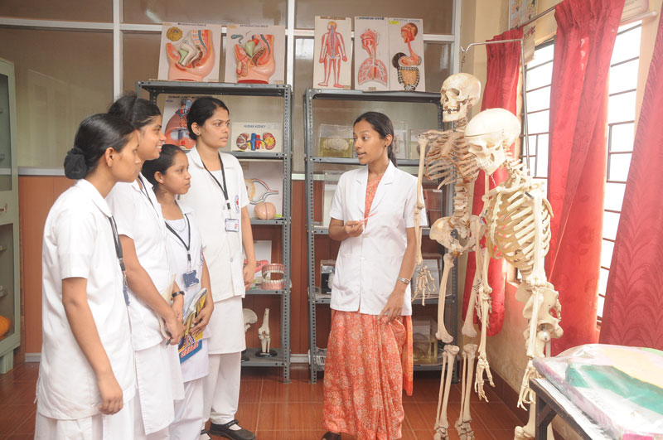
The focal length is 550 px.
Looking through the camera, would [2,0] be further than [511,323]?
Yes

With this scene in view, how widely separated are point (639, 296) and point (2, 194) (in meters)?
3.88

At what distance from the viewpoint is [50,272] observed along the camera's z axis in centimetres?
162

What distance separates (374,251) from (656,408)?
5.32 ft

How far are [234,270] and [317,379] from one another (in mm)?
1478

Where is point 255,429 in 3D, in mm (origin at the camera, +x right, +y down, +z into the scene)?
(-427, 1181, 3084)

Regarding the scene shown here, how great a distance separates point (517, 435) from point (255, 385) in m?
2.23

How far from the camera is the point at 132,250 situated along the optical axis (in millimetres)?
1996

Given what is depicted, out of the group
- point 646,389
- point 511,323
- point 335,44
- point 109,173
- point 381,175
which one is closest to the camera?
point 646,389

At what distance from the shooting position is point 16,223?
3.98 meters

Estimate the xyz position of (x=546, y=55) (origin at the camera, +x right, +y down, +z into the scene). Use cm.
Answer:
(124, -95, 315)

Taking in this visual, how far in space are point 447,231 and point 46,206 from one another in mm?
3163

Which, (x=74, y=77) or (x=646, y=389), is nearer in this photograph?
(x=646, y=389)

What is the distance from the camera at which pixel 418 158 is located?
385 centimetres

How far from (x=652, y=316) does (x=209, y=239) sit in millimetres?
1948

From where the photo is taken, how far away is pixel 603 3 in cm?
220

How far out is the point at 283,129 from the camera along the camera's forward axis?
3.86 m

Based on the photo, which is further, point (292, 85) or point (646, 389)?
point (292, 85)

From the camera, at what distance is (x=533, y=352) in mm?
1886

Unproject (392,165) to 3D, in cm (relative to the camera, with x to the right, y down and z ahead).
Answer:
(31, -28, 280)

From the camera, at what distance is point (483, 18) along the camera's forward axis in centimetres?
375

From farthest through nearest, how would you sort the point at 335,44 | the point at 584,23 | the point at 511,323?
the point at 335,44
the point at 511,323
the point at 584,23

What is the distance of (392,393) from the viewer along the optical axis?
8.75 feet
